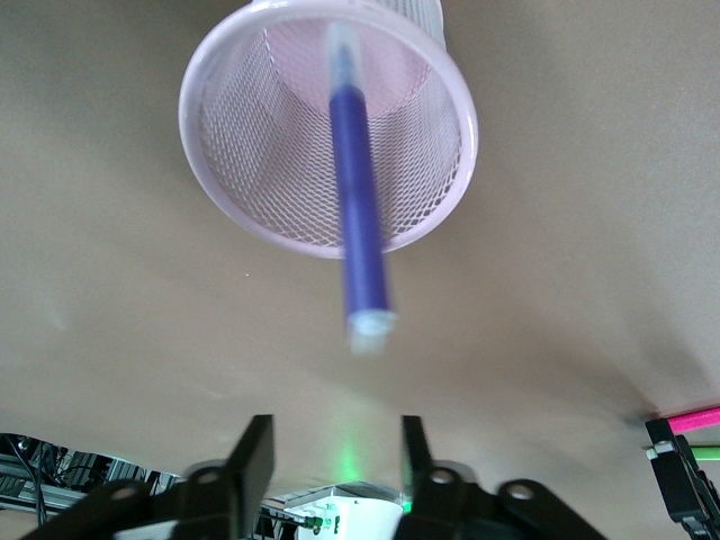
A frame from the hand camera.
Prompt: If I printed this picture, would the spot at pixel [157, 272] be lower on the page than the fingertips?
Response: no

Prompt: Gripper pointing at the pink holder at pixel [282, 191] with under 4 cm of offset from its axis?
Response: no

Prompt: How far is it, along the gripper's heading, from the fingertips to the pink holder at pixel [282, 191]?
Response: 17 mm

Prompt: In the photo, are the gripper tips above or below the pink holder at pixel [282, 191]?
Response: below

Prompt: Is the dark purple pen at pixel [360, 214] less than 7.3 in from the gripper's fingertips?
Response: yes

